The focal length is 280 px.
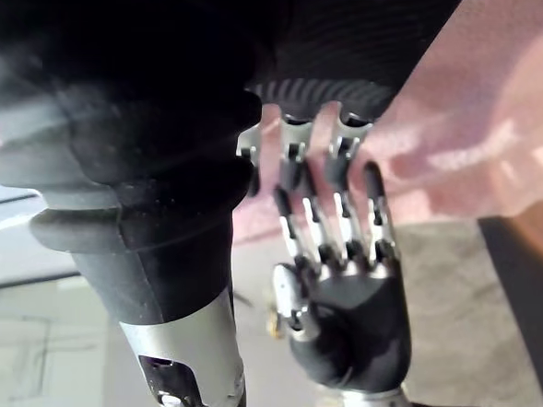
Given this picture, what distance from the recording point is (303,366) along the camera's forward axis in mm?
198

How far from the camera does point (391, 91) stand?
0.097m

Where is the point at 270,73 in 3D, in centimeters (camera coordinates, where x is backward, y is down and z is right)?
(-7.3, -3.3, 0.0)

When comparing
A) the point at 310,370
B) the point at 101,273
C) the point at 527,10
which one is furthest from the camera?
the point at 310,370

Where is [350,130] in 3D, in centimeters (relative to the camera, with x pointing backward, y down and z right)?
(-14.6, -3.8, 4.1)

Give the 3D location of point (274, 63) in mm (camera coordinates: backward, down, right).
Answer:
(-70, -34, 1)

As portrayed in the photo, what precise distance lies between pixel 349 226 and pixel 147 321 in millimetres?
166

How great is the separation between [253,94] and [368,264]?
0.595 ft

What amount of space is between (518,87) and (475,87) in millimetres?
32

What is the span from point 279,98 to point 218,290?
0.067 meters

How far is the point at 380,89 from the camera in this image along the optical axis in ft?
0.313

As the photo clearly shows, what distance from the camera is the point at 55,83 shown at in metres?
0.040

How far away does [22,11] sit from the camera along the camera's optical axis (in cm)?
3.4

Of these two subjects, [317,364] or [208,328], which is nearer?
[208,328]

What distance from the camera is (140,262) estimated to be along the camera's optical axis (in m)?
0.063

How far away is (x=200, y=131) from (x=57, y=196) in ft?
0.100

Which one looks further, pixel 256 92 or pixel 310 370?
pixel 310 370

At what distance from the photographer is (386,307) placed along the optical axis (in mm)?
209

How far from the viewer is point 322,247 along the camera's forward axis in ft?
0.718

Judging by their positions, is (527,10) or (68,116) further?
(527,10)

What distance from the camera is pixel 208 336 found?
0.275ft

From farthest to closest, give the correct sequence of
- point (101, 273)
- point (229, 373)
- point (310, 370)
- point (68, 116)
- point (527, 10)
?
point (310, 370) > point (527, 10) > point (229, 373) > point (101, 273) > point (68, 116)

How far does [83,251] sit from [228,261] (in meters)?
0.035
